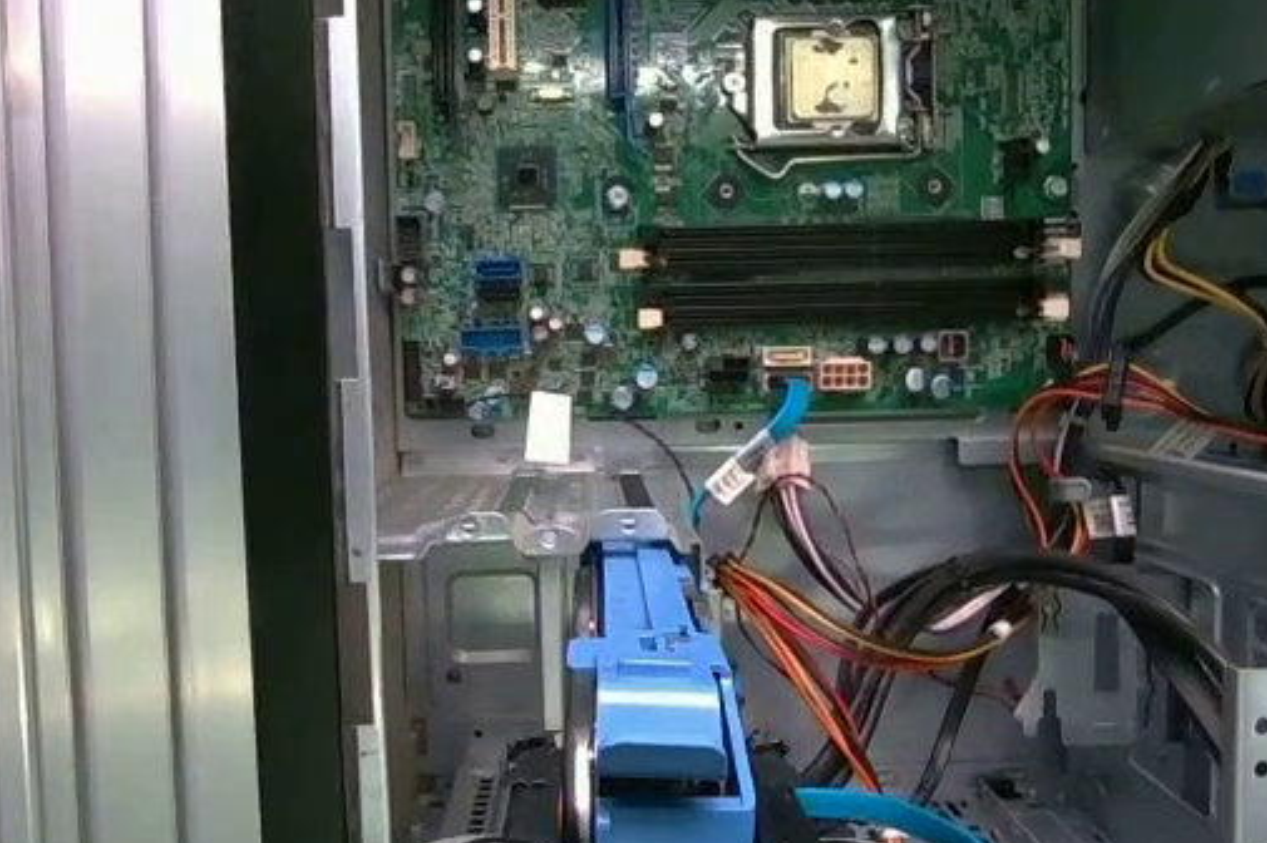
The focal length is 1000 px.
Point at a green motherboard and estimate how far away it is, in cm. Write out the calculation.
Location: (733, 96)
Endpoints: (394, 106), (1071, 102)
Span in the image = √((1071 − 394)² + (106 − 102)²) = 677 px
Actual span ≈ 24.5 cm
Distance = focal length × actual span ÷ span in the image = 1000 × 24.5 ÷ 677 = 36.2 cm
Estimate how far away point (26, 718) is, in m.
0.393
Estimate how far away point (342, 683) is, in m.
0.216
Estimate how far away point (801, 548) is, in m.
0.349
